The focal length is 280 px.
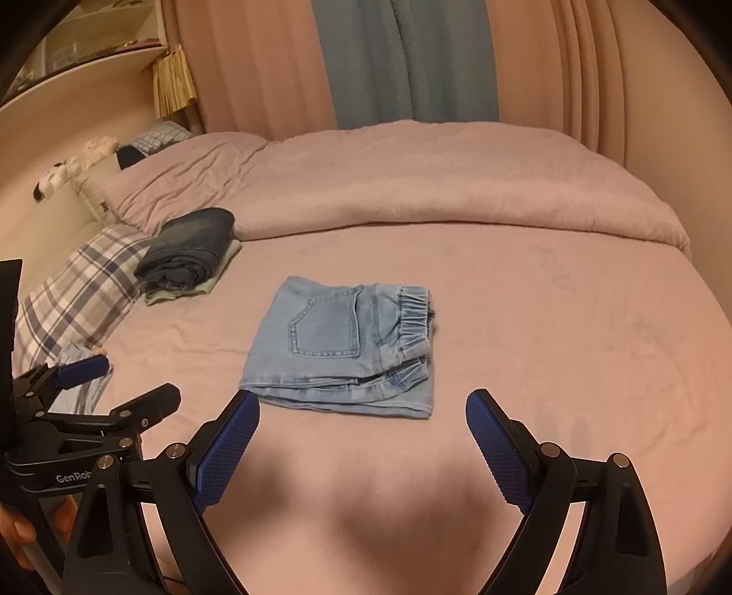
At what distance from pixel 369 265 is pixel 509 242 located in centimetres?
24.5

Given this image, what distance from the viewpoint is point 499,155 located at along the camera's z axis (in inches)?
23.11

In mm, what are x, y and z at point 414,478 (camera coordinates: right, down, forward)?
(48, 158, 220)

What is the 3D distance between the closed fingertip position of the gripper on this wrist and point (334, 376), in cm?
16.0

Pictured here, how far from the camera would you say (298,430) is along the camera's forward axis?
0.276 meters

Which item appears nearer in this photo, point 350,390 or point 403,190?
point 350,390

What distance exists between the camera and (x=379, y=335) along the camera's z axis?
0.297 meters

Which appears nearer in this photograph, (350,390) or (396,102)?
(350,390)

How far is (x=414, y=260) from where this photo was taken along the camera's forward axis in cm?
43.5

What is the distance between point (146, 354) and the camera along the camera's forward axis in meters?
0.392

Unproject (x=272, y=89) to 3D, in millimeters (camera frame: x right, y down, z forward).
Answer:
(-373, -910, 877)

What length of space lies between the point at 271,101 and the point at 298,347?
1136mm

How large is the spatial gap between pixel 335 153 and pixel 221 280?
56.0 centimetres

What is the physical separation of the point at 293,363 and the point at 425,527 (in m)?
0.218

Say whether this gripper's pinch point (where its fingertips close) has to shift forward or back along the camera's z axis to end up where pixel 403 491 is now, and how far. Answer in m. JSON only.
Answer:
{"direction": "forward", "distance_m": 0.084}

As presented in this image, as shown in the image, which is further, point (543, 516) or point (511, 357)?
point (511, 357)

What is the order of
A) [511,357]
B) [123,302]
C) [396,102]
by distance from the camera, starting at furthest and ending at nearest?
[396,102] > [123,302] > [511,357]

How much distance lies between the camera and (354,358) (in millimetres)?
295

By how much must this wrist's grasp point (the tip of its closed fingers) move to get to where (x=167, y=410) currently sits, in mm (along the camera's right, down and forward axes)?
(-113, 23, -4)

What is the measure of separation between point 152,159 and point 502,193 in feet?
3.338

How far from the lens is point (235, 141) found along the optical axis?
879mm

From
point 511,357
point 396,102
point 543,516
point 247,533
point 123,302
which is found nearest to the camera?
point 543,516

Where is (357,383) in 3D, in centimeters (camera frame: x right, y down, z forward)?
(-0.4, 7.9, 28.2)

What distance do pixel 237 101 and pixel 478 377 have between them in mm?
1347

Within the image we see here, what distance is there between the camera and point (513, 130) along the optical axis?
29.51 inches

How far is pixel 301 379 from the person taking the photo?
288 millimetres

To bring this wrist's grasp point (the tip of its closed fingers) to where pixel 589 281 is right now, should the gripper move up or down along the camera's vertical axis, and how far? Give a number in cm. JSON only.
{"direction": "up", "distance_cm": 7.5}
